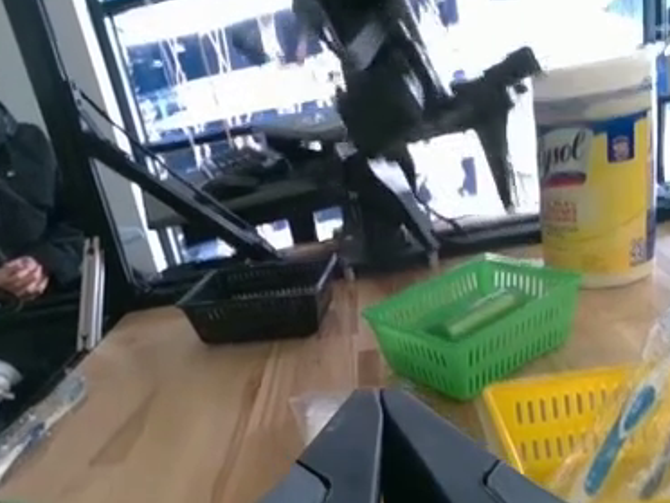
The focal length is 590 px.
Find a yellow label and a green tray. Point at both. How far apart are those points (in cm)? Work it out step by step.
Yellow label: pixel (597, 161), depth: about 51.7 cm
Green tray: pixel (452, 365), depth: about 41.8 cm
Gap in the image plane: about 22.6 cm
Depth gap = 51.7 - 41.8 = 9.9 cm
Total distance = sqrt(gap in the image plane^2 + depth gap^2) = sqrt(22.6^2 + 9.9^2) = 24.7 cm
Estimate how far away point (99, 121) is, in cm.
71.7
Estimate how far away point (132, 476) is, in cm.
42.7
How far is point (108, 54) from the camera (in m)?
3.299
